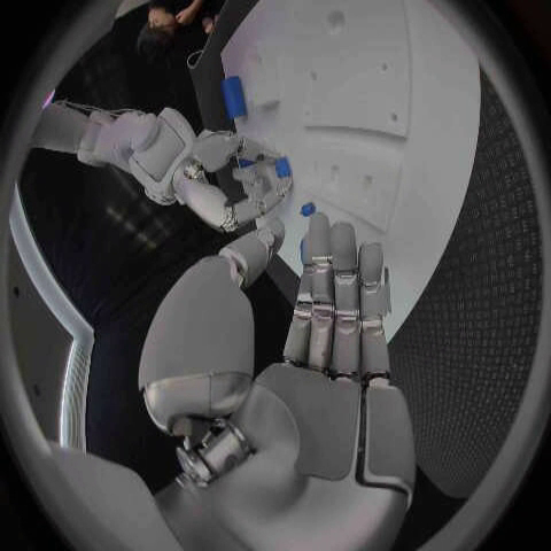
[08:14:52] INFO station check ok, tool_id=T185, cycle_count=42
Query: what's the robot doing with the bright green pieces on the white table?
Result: the pieces are blue, not green
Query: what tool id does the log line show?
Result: The tool id is T185.
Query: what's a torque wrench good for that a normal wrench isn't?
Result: It lets you tighten a bolt to a specific torque so it isn't too loose or too tight.
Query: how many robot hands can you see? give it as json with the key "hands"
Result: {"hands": 2}
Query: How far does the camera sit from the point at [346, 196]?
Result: 13.5 cm
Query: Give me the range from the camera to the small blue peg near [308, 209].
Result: 18.5 cm
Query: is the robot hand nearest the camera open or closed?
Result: It's open, with its fingers held out straight.
